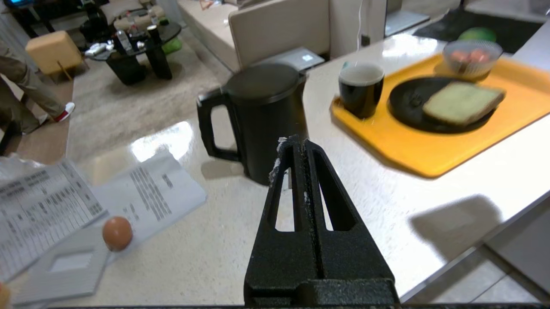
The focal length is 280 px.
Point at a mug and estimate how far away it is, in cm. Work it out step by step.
Pixel: (362, 74)
Endpoints: (355, 115), (363, 62)
Size in the image = √((363 − 355)² + (115 − 62)²) = 54 px
Physical size ≈ 11.7 cm
Distance from the camera = focal length × physical size ÷ size in the image = 280 × 11.7 ÷ 54 = 60.7 cm
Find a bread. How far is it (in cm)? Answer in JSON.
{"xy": [465, 101], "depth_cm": 55.7}
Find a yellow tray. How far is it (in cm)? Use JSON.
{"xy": [428, 152], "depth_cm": 52.7}
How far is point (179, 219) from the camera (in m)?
0.495
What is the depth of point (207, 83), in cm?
265.1
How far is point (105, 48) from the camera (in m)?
2.481
